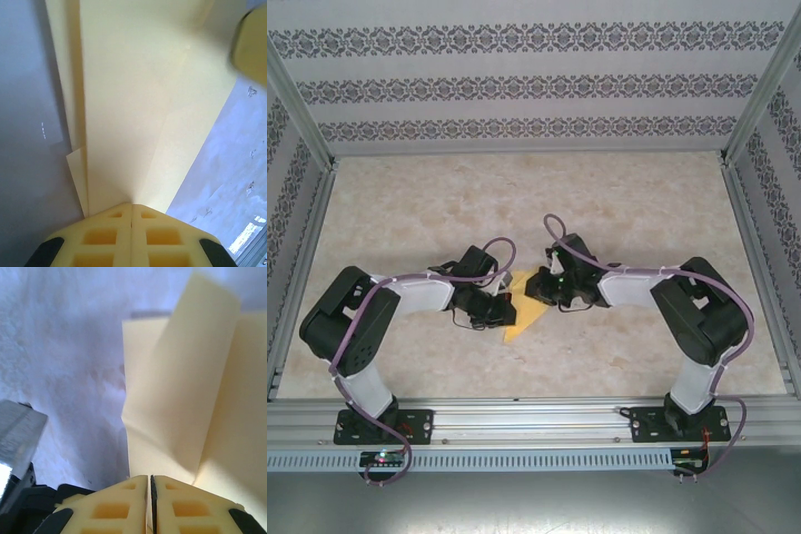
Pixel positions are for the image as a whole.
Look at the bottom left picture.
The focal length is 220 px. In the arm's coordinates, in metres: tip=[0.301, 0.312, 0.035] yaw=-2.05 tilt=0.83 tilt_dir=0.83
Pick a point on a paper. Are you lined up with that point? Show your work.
Paper: at (250, 406)
Going straight down, the gripper lands at: (184, 466)
Gap right in the image ≈ 0.027 m
Gap up in the image ≈ 0.035 m
Image right, in the arm's axes = (cos(yaw), sin(yaw)) = (cos(-2.05), sin(-2.05)) = (-0.461, -0.887)
Image up, in the arm's axes = (-sin(yaw), cos(yaw)) = (0.887, -0.461)
Move = gap right × image right + gap up × image up = 0.027 × (-0.461, -0.887) + 0.035 × (0.887, -0.461) = (0.019, -0.040) m
Goal = tip + move = (0.301, 0.312) + (0.019, -0.040) = (0.320, 0.272) m
Distance to move = √(0.019² + (-0.040)²) = 0.044 m
Lined up (within 0.02 m)? 0.044 ≥ 0.02, so no
